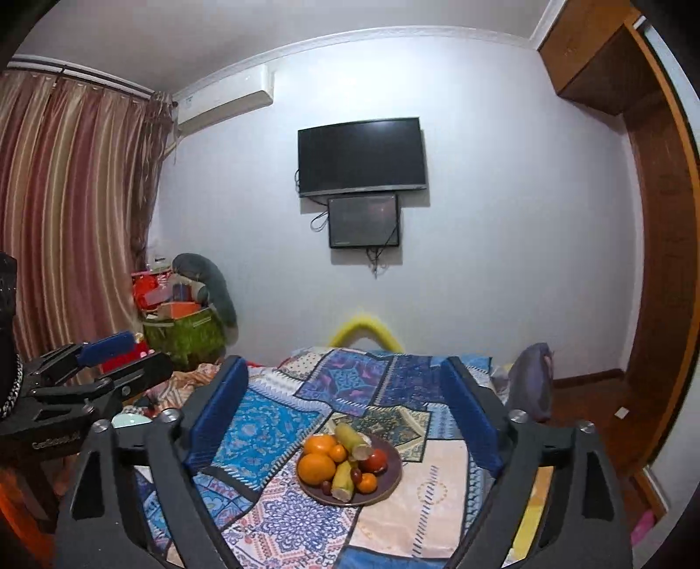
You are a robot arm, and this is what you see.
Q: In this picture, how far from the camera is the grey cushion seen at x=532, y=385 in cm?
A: about 116 centimeters
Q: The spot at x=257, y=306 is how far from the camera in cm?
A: about 176 centimeters
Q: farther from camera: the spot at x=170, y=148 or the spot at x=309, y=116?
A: the spot at x=170, y=148
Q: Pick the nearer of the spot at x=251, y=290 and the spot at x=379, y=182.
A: the spot at x=379, y=182
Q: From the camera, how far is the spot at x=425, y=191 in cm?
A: about 140 centimeters
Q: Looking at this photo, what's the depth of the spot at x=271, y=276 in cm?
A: about 170 centimeters
